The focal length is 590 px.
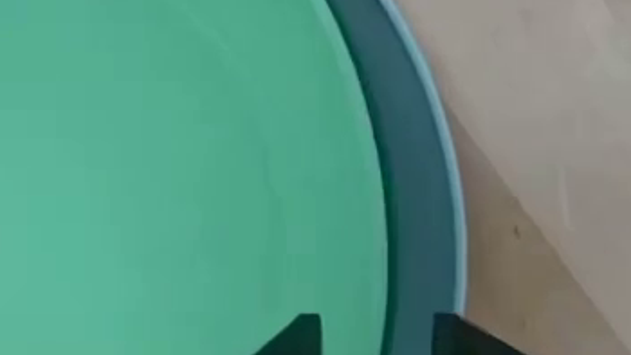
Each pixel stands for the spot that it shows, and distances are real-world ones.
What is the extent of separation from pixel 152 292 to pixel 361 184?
0.277ft

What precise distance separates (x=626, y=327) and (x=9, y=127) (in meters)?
0.203

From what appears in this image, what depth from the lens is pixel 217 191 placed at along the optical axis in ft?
0.597

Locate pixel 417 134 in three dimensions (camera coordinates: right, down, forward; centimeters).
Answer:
(2.6, -1.1, 15.4)

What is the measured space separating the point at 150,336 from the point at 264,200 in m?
0.063

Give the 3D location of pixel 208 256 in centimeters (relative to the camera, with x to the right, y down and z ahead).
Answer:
(-3.4, 2.5, 18.4)

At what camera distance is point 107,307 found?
0.197 meters

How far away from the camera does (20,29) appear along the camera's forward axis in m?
0.196

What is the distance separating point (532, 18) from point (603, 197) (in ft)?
0.167

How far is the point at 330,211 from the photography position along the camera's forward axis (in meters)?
0.160

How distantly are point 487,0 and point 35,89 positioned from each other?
147 millimetres

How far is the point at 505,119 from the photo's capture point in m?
0.162

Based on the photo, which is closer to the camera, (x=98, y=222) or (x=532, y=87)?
(x=532, y=87)

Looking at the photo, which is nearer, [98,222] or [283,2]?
[283,2]

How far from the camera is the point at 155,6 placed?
182 mm

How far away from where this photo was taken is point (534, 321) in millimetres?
157

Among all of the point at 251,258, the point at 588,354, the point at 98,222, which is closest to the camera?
the point at 588,354

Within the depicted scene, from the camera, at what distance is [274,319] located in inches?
6.70

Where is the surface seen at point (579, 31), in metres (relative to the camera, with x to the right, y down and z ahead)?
(0.069, -0.038, 0.156)

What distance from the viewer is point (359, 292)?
0.151 metres

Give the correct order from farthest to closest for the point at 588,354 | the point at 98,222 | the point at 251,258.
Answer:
the point at 98,222 > the point at 251,258 > the point at 588,354

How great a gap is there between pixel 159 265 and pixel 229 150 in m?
0.046
